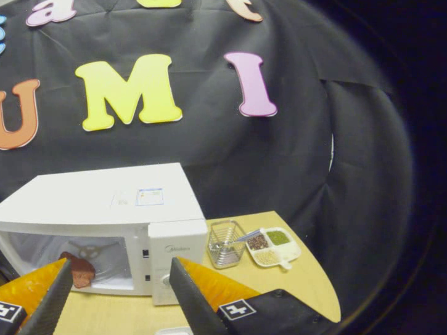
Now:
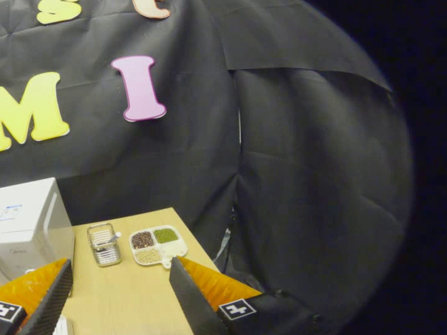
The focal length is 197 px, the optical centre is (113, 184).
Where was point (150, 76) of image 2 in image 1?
[261, 74]
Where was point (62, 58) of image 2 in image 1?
[171, 42]
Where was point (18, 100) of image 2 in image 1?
[125, 78]
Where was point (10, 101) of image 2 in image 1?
[115, 77]
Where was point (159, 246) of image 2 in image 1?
[275, 248]
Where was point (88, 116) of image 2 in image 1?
[201, 104]
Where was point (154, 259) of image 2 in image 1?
[272, 261]
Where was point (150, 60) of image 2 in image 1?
[259, 58]
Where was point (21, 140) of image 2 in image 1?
[126, 120]
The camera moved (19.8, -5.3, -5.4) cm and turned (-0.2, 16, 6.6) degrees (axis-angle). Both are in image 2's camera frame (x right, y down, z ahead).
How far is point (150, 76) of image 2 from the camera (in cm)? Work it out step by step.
Same point in image 1: (261, 74)
Lens distortion: too large to triangulate
Depth by eye ≈ 63.8 cm
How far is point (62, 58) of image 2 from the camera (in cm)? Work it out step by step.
Same point in image 1: (171, 42)
Lens distortion: too large to triangulate
Depth by eye ≈ 61.2 cm
